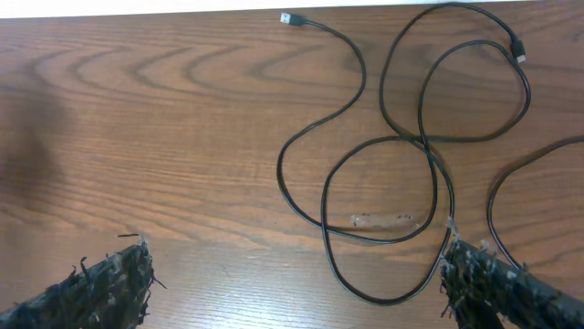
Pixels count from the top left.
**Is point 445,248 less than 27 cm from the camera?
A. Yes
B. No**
B

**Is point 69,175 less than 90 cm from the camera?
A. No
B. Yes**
B

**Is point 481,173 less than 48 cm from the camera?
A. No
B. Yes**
B

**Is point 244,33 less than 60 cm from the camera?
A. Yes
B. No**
A

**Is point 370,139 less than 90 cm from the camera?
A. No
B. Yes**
B

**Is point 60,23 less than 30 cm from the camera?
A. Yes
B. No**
B

